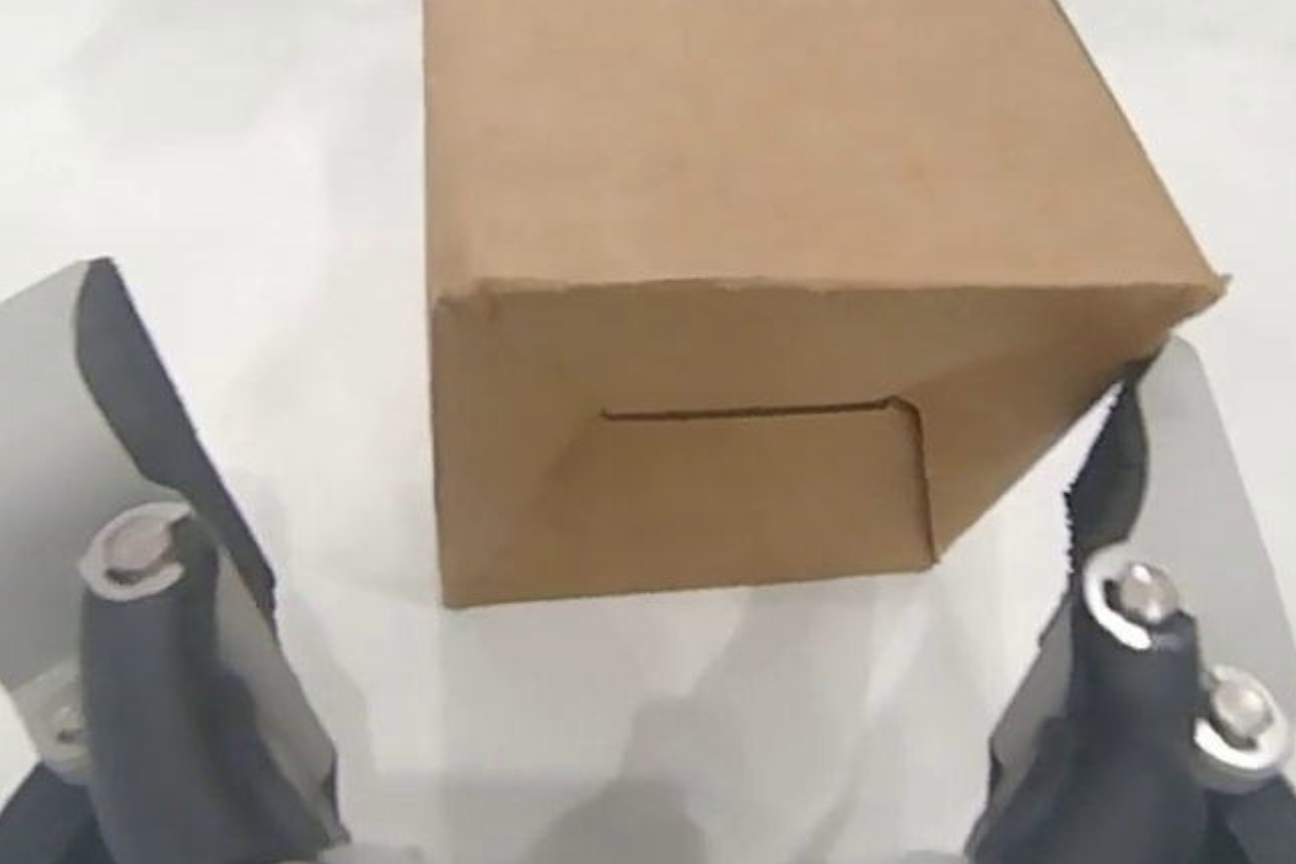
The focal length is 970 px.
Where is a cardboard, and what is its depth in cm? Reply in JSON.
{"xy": [802, 221], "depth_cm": 10.1}
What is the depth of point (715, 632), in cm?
14.8
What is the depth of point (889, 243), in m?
0.100
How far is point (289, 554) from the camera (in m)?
0.146
